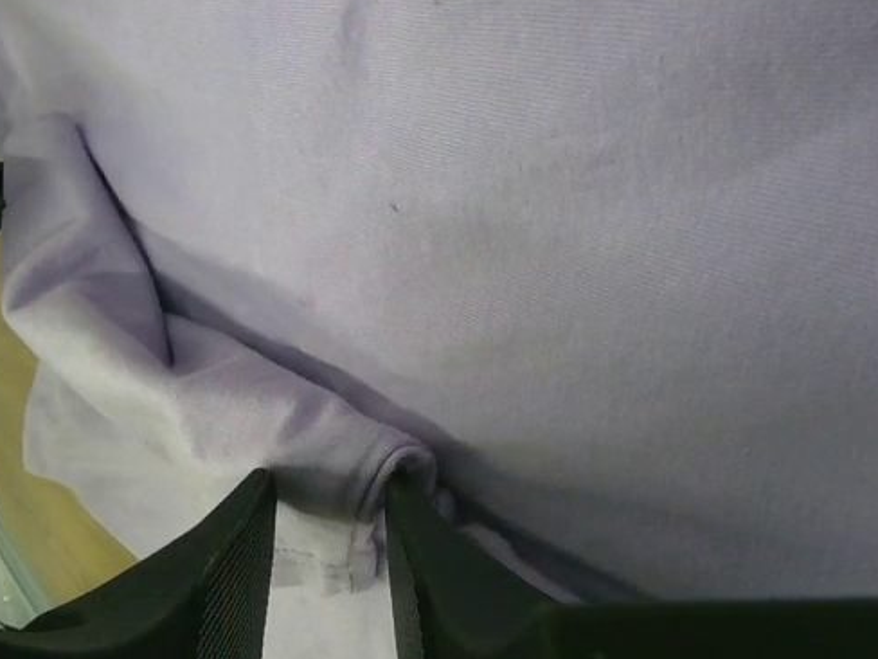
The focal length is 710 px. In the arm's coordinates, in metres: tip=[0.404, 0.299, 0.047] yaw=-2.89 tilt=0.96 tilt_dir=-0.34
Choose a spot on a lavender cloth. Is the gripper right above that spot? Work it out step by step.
Lavender cloth: pixel (567, 224)
Spot straight below the gripper: (331, 482)
Gap right in the image: about 0.038 m
Gap up in the image: about 0.055 m
Image right, in the arm's axes = (cos(yaw), sin(yaw)) = (cos(-2.89), sin(-2.89)) = (-0.969, -0.249)
Image up, in the arm's axes = (-sin(yaw), cos(yaw)) = (0.249, -0.969)
Move = gap right * image right + gap up * image up = 0.038 * (-0.969, -0.249) + 0.055 * (0.249, -0.969) = (-0.023, -0.063) m
Target = tip + move = (0.404, 0.299) + (-0.023, -0.063) = (0.381, 0.236) m
Length of the move = sqrt((-0.023)^2 + (-0.063)^2) = 0.067 m
Lined up (within 0.02 m)? 0.067 >= 0.02, so no
